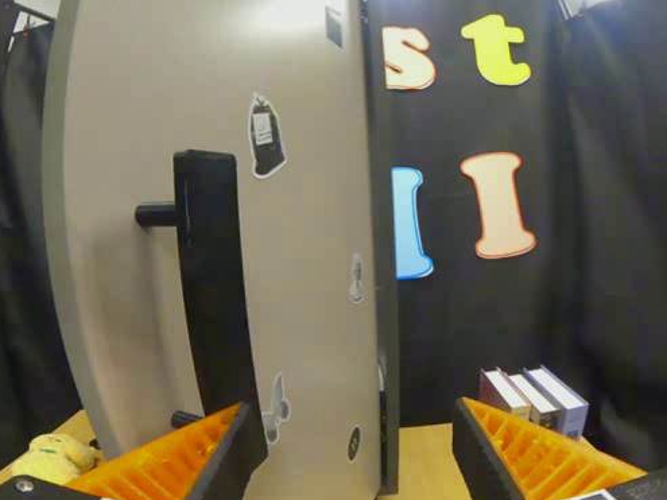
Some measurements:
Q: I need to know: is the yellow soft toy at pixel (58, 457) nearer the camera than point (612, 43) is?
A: Yes
